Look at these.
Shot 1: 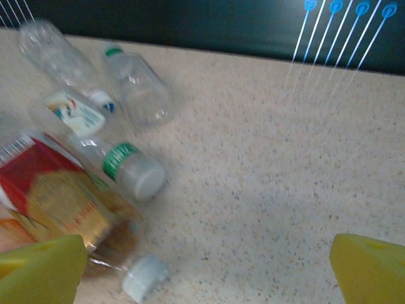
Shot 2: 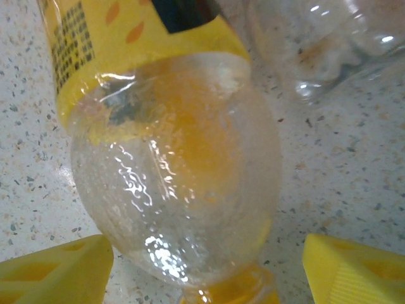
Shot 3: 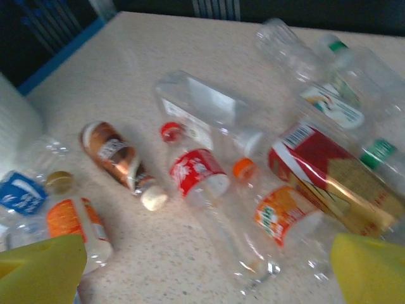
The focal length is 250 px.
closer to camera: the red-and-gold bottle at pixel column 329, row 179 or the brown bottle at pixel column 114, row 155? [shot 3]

The red-and-gold bottle.

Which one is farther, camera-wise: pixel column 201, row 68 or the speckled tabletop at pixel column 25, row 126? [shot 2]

The speckled tabletop at pixel column 25, row 126.

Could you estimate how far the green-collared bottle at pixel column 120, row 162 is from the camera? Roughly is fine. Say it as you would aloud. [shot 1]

Two hundred twenty-eight millimetres.

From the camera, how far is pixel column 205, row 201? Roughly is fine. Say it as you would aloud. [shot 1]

Two hundred fifty-six millimetres.

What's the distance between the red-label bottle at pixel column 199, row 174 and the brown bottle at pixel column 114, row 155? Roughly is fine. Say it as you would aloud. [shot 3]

One hundred thirty millimetres.

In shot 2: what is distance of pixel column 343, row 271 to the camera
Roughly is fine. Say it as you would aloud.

Sixty-eight millimetres.

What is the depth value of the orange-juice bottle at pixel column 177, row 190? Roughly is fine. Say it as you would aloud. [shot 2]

Fifty-eight millimetres.

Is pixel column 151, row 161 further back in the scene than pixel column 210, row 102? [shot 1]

No.

